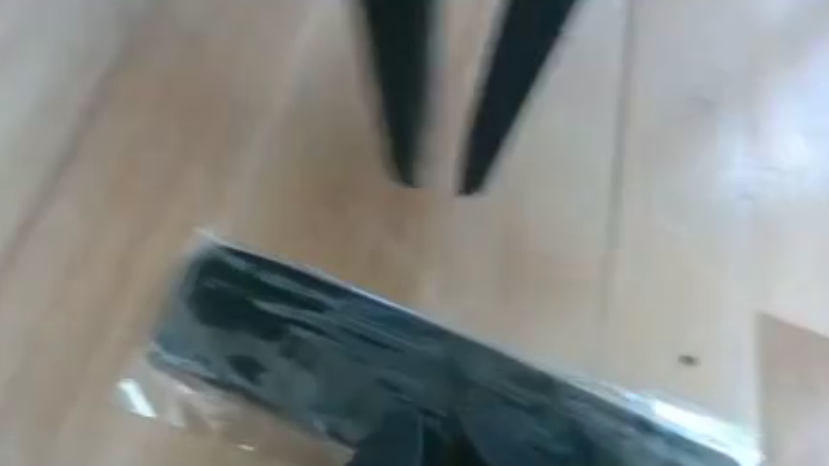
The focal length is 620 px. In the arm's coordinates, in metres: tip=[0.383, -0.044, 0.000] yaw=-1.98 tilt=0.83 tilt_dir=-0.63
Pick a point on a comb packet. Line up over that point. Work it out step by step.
Comb packet: at (343, 404)
Where the gripper would land: (423, 447)
Error right in the picture ≈ -0.016 m
Error up in the picture ≈ 0.006 m
Picture right, in the arm's axes = (cos(yaw), sin(yaw)) = (cos(-1.98), sin(-1.98)) = (-0.398, -0.917)
Picture up, in the arm's axes = (-sin(yaw), cos(yaw)) = (0.917, -0.398)
Move = error right × picture right + error up × picture up = -0.016 × (-0.398, -0.917) + 0.006 × (0.917, -0.398) = (0.012, 0.012) m
Target = tip + move = (0.383, -0.044) + (0.012, 0.012) = (0.395, -0.032) m
Length of the move = √(0.012² + 0.012²) = 0.017 m
Lined up before the move (within 0.02 m)? 0.017 < 0.02, so yes
